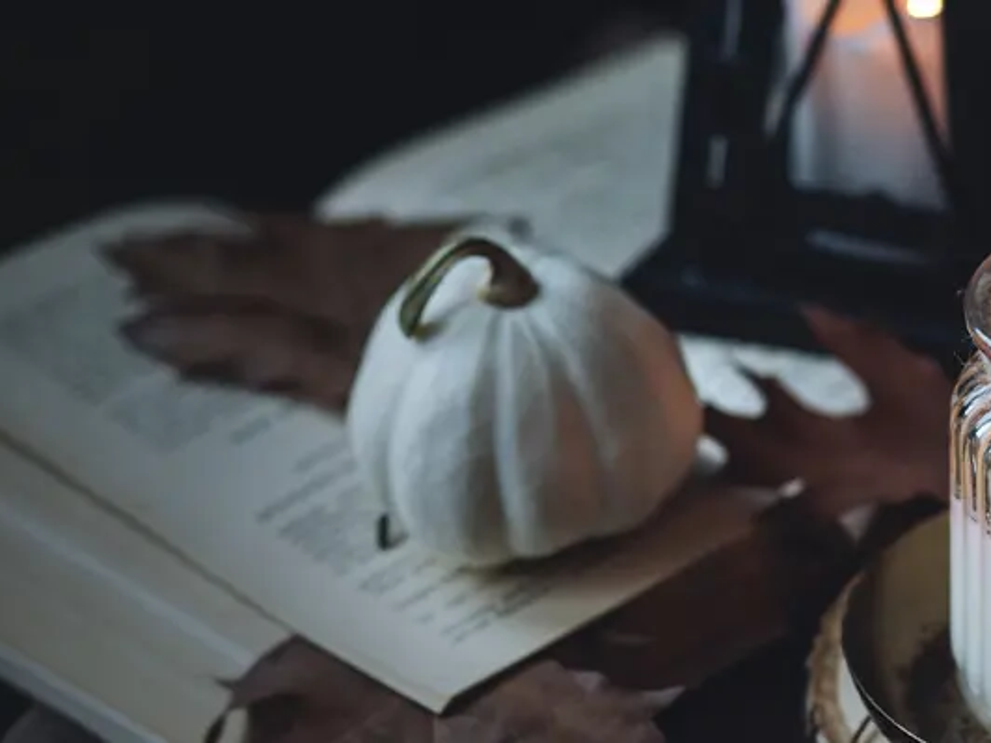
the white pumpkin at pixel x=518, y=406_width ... 82 mm
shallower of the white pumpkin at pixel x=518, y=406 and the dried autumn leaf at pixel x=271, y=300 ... The white pumpkin
